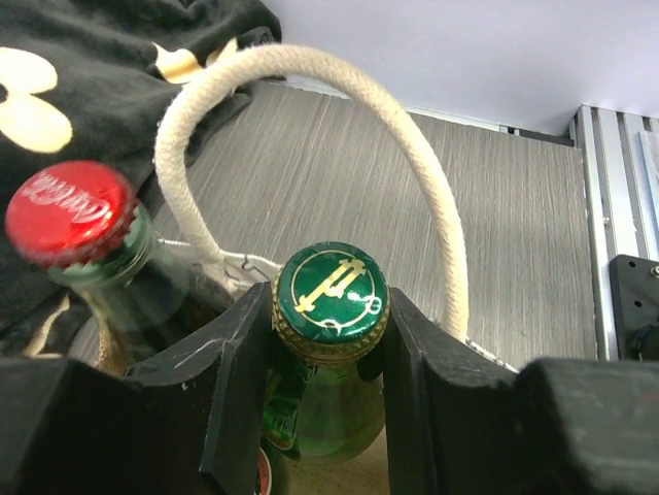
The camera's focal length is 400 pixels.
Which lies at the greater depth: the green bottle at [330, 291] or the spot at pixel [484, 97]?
The spot at pixel [484, 97].
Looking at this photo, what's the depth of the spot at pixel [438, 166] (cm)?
14.0 cm.
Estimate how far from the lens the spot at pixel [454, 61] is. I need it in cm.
47.6 cm.
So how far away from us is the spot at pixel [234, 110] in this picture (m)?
0.439 m.
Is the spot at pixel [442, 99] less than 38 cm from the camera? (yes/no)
No.
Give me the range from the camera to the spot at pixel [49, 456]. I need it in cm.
3.0 cm.
